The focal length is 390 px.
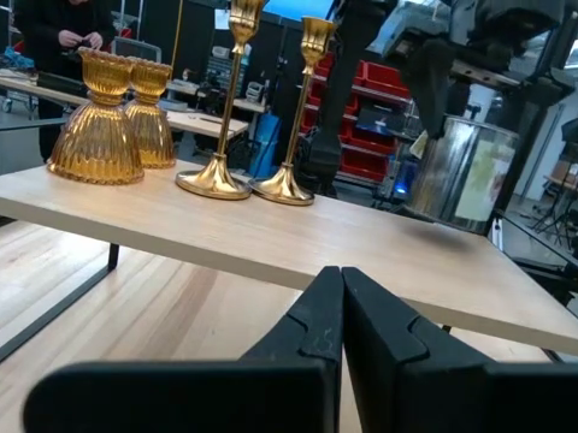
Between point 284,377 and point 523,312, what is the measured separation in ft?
0.898

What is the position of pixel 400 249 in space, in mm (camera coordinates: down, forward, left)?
(27, 319, -92)

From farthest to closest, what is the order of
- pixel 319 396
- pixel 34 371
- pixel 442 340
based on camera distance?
pixel 34 371 > pixel 442 340 > pixel 319 396

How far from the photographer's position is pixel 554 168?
4.487 metres

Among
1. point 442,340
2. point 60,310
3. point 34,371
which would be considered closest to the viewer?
point 442,340

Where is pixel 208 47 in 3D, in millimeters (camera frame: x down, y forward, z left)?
(-2090, 4865, 985)

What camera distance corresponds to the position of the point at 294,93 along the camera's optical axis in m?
4.878

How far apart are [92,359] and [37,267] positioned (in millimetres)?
168

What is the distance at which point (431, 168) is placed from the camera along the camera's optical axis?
357mm

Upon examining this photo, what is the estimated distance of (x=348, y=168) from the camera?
15.966ft

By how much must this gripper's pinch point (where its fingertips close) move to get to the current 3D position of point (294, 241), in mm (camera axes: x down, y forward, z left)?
(-2, 171, 11)

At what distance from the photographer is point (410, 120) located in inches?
179.53

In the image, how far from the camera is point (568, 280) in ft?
2.579

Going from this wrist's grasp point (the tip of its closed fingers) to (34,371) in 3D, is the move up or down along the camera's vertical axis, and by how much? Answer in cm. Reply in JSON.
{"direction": "down", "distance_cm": 9.8}

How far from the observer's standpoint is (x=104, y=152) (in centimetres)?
29.8

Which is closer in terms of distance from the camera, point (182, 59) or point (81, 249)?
point (81, 249)

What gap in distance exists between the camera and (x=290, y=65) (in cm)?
481.3

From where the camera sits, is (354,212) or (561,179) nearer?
(354,212)

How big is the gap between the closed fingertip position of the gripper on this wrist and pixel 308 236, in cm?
18.6

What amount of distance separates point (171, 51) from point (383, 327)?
17.651ft

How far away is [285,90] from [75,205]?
489.8cm

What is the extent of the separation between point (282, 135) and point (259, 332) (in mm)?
4737

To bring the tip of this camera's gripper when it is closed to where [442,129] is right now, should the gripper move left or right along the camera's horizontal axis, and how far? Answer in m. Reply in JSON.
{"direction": "right", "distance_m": 0.123}

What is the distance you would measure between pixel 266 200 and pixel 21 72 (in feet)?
8.634

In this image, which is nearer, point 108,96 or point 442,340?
point 442,340

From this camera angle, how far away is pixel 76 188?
0.278 m

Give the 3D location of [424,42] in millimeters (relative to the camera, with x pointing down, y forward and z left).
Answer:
(-155, 342, -121)
